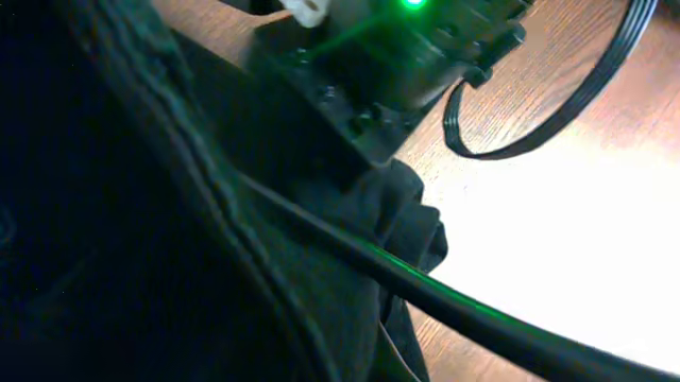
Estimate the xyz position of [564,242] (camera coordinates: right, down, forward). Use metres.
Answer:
(0.170, 0.039, 0.260)

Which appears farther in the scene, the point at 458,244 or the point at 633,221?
the point at 633,221

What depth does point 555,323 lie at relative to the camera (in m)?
0.249

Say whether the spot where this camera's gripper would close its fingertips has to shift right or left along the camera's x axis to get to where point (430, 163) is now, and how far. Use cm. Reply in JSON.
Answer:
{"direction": "right", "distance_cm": 6.6}

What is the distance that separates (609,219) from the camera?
0.884 feet

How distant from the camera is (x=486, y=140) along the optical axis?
10.24 inches

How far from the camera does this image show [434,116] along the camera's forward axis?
0.257 meters

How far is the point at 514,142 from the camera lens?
0.262 meters

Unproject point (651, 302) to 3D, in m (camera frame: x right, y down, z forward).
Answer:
(0.242, 0.087, 0.266)

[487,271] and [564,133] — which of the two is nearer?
[487,271]

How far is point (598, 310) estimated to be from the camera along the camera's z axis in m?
0.257

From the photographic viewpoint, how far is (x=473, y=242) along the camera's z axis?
247 millimetres

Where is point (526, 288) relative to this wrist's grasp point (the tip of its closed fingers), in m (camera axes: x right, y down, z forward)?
(0.136, 0.036, 0.154)

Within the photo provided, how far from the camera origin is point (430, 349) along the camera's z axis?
231mm

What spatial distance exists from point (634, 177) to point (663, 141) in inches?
1.82

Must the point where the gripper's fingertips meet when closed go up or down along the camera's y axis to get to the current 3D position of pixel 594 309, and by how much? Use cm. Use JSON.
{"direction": "down", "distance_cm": 5.5}

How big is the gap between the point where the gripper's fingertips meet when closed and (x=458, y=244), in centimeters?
17.1

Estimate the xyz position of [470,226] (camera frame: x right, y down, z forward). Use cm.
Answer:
(9.3, 2.5, 24.8)

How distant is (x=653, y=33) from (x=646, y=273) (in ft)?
0.696

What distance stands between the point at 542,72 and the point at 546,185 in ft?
0.305

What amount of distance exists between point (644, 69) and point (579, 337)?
0.236m

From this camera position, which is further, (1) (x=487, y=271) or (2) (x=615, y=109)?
(2) (x=615, y=109)

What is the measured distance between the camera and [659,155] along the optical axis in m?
0.287

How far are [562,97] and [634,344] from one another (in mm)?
198

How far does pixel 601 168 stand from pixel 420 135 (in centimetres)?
15.6
